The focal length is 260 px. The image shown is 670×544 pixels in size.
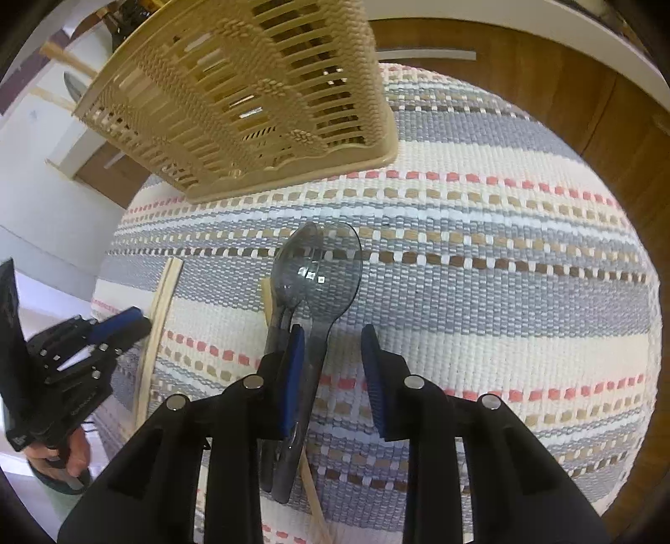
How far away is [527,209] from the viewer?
122 millimetres

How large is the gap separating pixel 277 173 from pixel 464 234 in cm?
12.7

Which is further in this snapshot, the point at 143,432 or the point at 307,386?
the point at 307,386

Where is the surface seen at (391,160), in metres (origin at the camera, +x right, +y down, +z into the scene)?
(0.037, -0.074, 0.155)

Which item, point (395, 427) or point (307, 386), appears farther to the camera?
point (307, 386)

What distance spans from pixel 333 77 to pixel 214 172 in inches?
4.40

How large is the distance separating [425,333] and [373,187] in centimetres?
9.3

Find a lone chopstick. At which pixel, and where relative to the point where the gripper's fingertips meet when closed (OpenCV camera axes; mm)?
(268, 301), offset (-41, -19, 22)

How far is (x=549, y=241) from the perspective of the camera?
113mm

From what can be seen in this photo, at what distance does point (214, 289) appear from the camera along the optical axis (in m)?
0.170

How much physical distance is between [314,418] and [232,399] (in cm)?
7.5

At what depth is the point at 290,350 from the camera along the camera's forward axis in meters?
0.097

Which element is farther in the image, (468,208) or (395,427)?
(468,208)

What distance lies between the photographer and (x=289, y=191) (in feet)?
0.574

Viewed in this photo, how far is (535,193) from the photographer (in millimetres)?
122

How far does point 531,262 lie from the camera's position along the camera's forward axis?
0.374 ft

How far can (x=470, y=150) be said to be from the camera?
0.143m

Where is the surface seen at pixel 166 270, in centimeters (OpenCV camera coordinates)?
(-14.7, -0.2, 19.2)
